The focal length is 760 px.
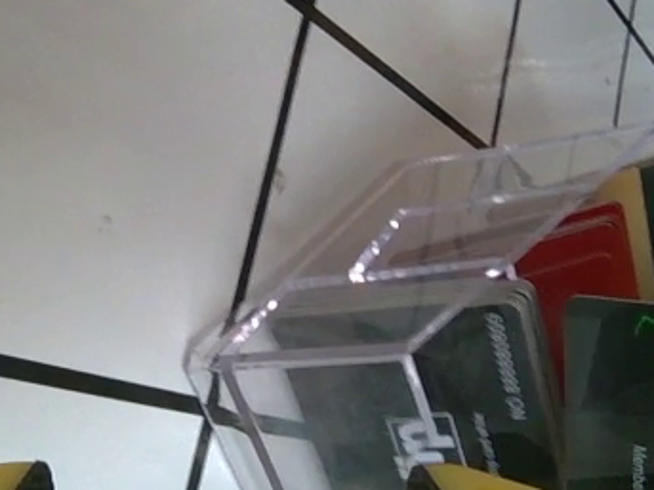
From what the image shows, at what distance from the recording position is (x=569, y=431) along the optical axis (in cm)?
15.8

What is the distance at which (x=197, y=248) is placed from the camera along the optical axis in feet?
0.538

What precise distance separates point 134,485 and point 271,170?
3.06 inches

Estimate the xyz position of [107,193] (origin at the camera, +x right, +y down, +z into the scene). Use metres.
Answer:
(-0.043, -0.010, 0.145)

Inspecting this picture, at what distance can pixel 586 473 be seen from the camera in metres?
0.156

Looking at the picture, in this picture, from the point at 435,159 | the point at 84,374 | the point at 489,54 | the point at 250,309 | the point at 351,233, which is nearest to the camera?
the point at 84,374

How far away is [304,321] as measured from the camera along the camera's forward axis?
17.4cm

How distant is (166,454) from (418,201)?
10.5 centimetres

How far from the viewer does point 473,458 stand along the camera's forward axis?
166 mm

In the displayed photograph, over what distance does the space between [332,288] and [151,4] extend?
7.7cm

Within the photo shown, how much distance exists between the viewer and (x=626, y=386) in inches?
5.97

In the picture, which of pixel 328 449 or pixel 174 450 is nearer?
pixel 174 450

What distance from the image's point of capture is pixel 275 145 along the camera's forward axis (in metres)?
0.182

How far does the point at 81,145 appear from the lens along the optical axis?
0.140 meters

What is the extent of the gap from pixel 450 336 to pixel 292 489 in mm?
64

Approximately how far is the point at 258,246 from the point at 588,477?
0.084 m

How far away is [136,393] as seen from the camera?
0.502 ft

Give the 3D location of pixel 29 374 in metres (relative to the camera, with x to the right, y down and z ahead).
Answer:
(-0.055, 0.024, 0.134)

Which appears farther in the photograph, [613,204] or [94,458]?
[613,204]

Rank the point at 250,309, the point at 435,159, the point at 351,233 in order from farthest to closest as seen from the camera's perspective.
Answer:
the point at 435,159 → the point at 351,233 → the point at 250,309

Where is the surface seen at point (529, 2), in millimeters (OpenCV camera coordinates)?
(72, -87, 281)

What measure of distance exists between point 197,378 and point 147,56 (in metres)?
0.070

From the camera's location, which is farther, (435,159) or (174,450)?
(435,159)
